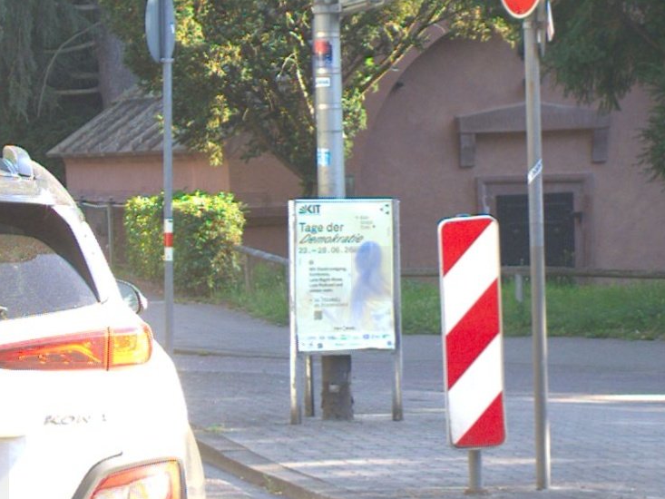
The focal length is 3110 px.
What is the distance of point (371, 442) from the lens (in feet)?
54.8

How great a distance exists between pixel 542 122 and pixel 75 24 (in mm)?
14828

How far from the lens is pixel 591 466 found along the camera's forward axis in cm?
1556

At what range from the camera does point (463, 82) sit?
4138 centimetres

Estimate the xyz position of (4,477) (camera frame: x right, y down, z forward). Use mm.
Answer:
(-742, 515, 7022)

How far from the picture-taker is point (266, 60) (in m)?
34.9

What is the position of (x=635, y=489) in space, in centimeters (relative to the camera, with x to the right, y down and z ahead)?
(138, 109, 1437)

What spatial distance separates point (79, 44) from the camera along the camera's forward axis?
188 feet

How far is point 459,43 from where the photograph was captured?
134ft

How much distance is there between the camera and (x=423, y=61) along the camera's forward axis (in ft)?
123

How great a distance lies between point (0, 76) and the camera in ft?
180

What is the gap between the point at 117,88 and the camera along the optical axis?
55.3 metres

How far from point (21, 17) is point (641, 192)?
13.6m

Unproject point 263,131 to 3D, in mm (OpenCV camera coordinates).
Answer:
(-825, -1409, 37362)
